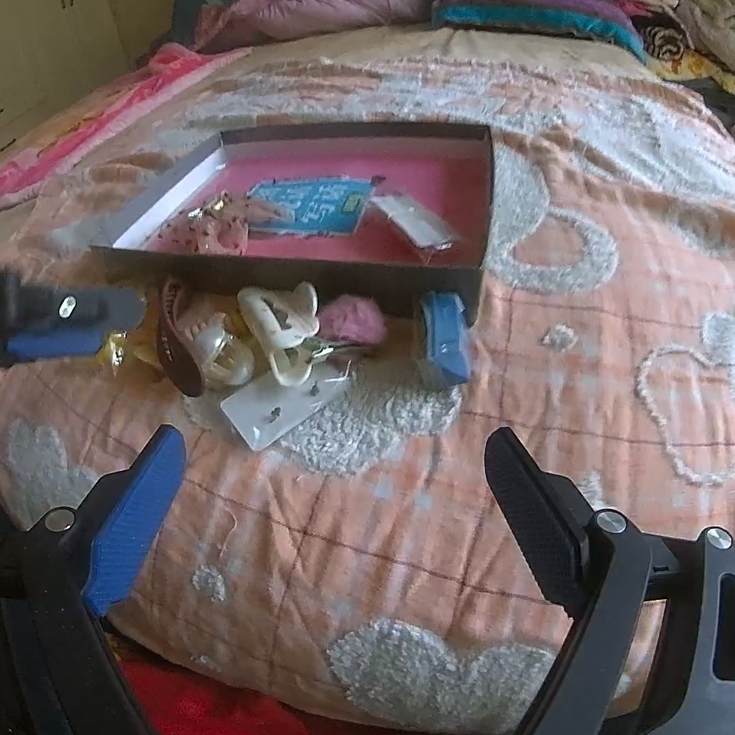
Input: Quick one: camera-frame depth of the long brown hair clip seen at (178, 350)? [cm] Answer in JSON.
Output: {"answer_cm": 22.4}
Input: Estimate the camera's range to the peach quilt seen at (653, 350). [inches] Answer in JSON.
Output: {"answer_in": 7.9}
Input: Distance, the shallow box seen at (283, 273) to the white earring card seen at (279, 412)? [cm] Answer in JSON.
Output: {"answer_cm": 8.5}
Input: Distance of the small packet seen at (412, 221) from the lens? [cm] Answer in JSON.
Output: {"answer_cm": 28.4}
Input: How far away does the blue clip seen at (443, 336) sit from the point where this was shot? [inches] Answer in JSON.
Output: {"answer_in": 8.2}
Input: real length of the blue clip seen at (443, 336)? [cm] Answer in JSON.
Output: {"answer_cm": 5.1}
